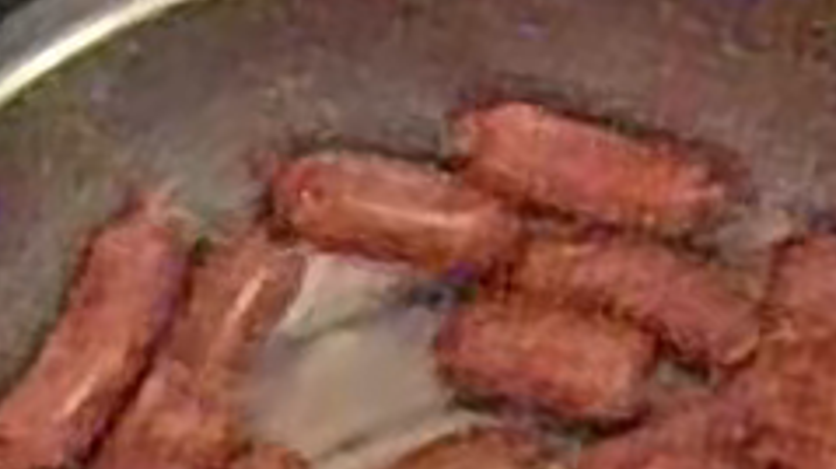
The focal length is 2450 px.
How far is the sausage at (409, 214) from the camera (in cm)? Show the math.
Opposite edges: (270, 185), (519, 240)
True span ≈ 7.9 cm
Span in pixels = √((519 - 270)² + (240 - 185)²) = 255 px
Depth = focal length · true span / span in pixels = 2450 · 7.9 / 255 = 75.9 cm
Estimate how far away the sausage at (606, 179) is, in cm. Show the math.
Opposite edges: (454, 137), (728, 205)
True span ≈ 8.8 cm
Span in pixels = √((728 - 454)² + (205 - 137)²) = 282 px
Depth = focal length · true span / span in pixels = 2450 · 8.8 / 282 = 76.5 cm
